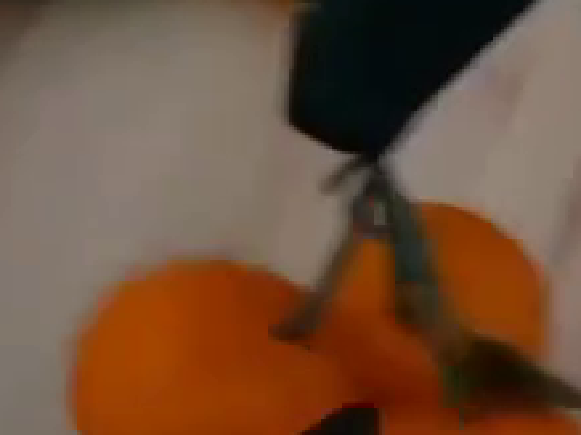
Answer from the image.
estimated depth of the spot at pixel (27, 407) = 35.1 cm
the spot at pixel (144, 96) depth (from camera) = 40.0 cm
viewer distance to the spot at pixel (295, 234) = 38.7 cm
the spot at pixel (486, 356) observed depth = 11.7 cm
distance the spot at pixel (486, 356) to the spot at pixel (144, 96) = 30.4 cm
